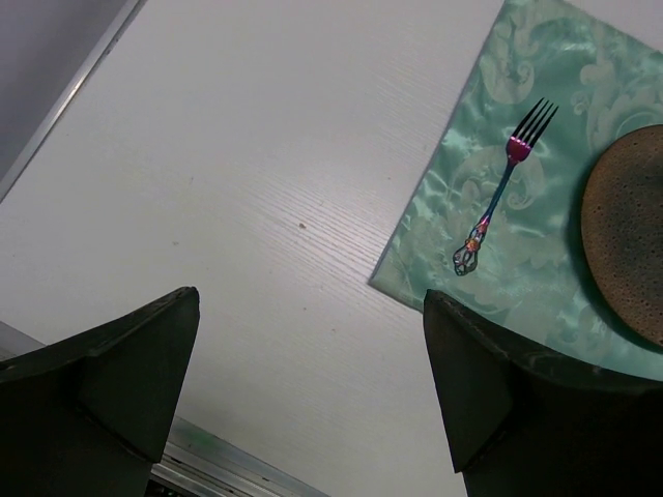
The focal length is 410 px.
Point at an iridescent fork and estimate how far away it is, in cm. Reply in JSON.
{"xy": [528, 132], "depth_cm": 43.4}
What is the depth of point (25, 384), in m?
0.064
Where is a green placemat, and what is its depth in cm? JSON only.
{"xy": [549, 51], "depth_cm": 45.2}
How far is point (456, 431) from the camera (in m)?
0.111
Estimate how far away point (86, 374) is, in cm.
8.0
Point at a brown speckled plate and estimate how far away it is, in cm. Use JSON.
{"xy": [623, 201], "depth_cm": 43.1}
